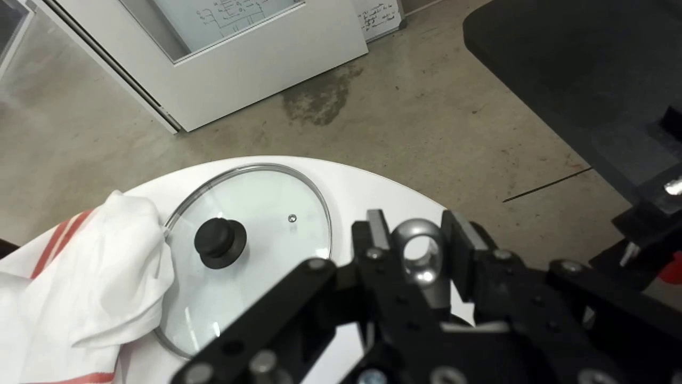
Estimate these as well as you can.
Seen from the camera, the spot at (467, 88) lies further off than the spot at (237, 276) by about 3 ft.
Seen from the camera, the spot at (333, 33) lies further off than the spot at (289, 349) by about 5 ft.
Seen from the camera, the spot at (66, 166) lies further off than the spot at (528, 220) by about 3 ft.
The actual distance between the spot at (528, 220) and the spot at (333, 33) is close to 4 ft.
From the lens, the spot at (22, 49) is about 11 ft away.
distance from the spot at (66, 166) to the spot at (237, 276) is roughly 7 ft
